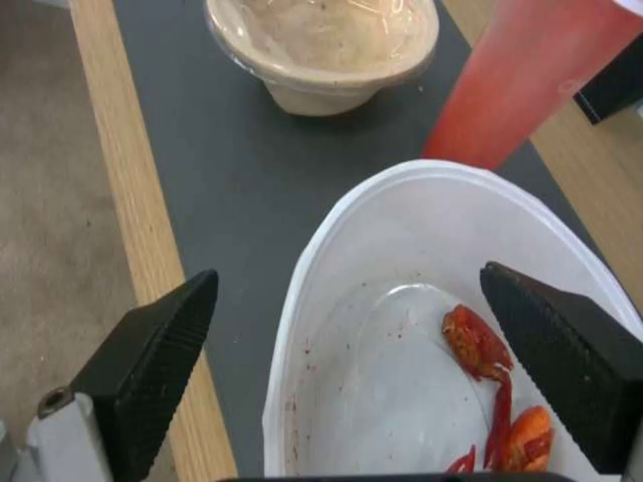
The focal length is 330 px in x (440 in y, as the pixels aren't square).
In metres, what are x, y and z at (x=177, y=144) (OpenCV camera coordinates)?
(-0.120, -0.062, 0.265)

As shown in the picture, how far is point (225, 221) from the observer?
0.255 metres

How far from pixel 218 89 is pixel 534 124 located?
26.0 cm

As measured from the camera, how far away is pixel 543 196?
1.204 feet

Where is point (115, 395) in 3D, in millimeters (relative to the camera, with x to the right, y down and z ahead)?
(-43, 23, 67)

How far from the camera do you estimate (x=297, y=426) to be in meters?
0.219

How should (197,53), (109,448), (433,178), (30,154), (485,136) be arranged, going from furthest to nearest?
(30,154) → (197,53) → (485,136) → (433,178) → (109,448)

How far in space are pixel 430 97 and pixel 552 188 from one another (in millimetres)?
165

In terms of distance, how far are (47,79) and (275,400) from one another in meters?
1.427

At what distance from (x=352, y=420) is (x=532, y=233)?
0.159 m

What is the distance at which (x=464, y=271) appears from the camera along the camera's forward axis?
26.0cm

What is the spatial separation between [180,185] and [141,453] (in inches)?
8.04

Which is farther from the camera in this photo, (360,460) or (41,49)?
(41,49)

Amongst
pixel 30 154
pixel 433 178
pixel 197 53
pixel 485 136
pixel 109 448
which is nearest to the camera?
pixel 109 448

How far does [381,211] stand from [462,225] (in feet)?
0.225

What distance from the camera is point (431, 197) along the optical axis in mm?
217

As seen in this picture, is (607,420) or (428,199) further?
(428,199)

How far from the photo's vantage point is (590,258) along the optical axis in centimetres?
21.5

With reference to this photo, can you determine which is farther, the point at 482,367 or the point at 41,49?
the point at 41,49

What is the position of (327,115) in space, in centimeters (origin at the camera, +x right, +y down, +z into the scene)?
(0.3, -9.2, 30.5)

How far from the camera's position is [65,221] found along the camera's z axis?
3.212ft

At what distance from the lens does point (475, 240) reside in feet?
0.788

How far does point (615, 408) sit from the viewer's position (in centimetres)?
7.1
